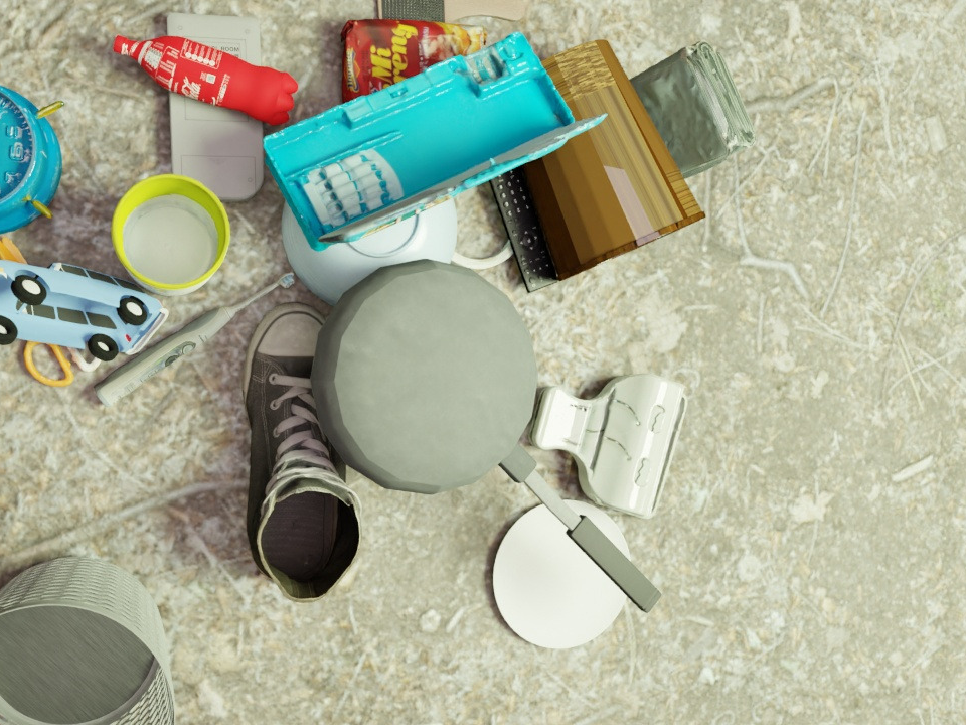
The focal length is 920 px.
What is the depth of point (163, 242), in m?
0.666
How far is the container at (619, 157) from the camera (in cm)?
78.8
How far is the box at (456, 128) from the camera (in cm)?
68.2
